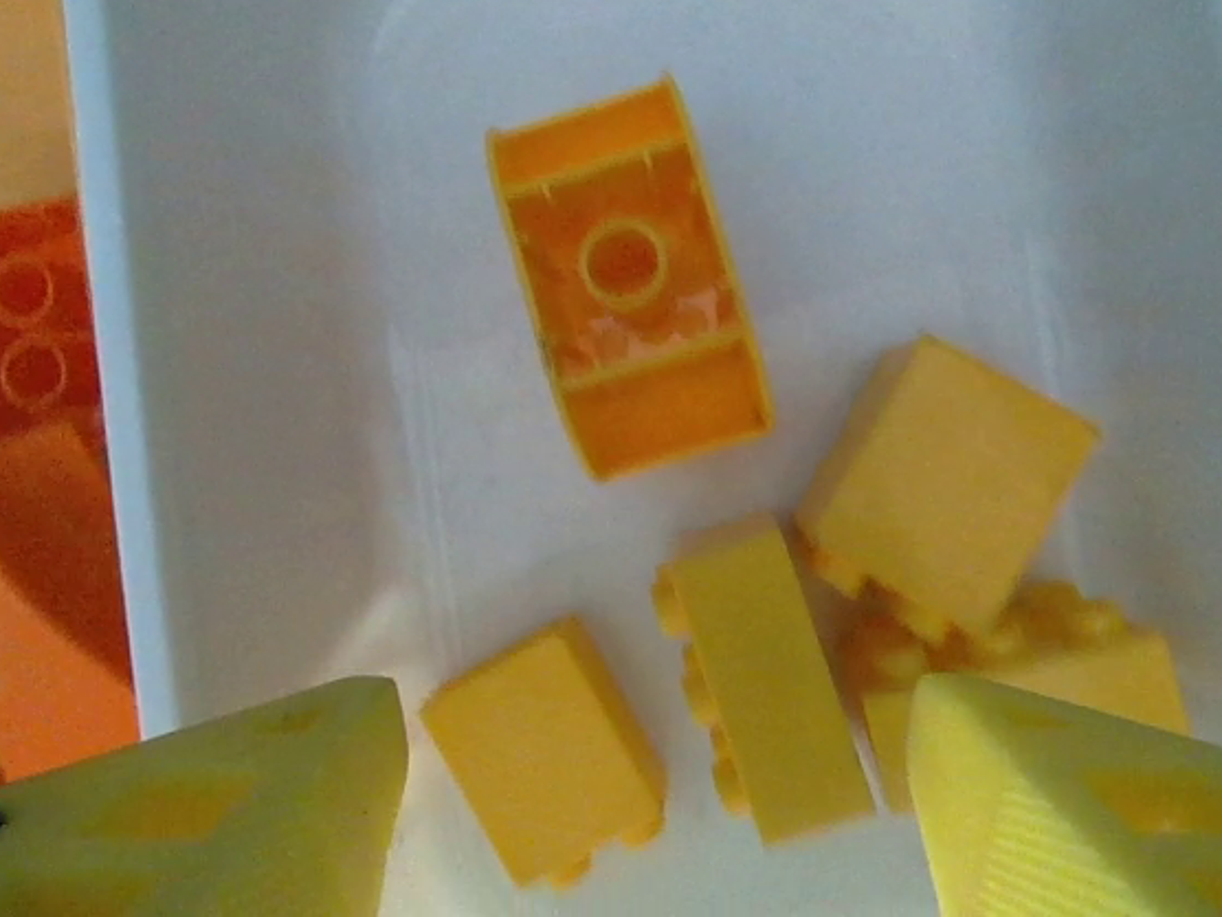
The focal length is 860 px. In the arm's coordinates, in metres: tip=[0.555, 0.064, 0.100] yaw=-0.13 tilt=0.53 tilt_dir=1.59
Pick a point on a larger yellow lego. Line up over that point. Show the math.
Larger yellow lego: at (627, 273)
Going straight down, the gripper lands at: (680, 631)
Offset right in the picture ~ -0.007 m
Offset up in the picture ~ 0.057 m
Picture right, in the arm's axes = (cos(yaw), sin(yaw)) = (cos(-0.13), sin(-0.13)) = (0.992, -0.130)
Picture up, in the arm's axes = (-sin(yaw), cos(yaw)) = (0.130, 0.992)
Move = offset right * picture right + offset up * picture up = -0.007 * (0.992, -0.130) + 0.057 * (0.130, 0.992) = (0.000, 0.057) m
Target = tip + move = (0.555, 0.064) + (0.000, 0.057) = (0.555, 0.121) m
Length of the move = sqrt(0.000**2 + 0.057**2) = 0.057 m
Lined up before the move (within 0.02 m)? 0.057 >= 0.02, so no
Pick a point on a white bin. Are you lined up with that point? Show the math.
White bin: at (1018, 104)
Going straight down, the gripper lands at: (680, 631)
Offset right in the picture ~ 0.066 m
Offset up in the picture ~ 0.097 m
Picture right, in the arm's axes = (cos(yaw), sin(yaw)) = (cos(-0.13), sin(-0.13)) = (0.992, -0.130)
Picture up, in the arm's axes = (-sin(yaw), cos(yaw)) = (0.130, 0.992)
Move = offset right * picture right + offset up * picture up = 0.066 * (0.992, -0.130) + 0.097 * (0.130, 0.992) = (0.078, 0.088) m
Target = tip + move = (0.555, 0.064) + (0.078, 0.088) = (0.633, 0.152) m
Length of the move = sqrt(0.078**2 + 0.088**2) = 0.118 m
Lined up (within 0.02 m)? 0.118 >= 0.02, so no
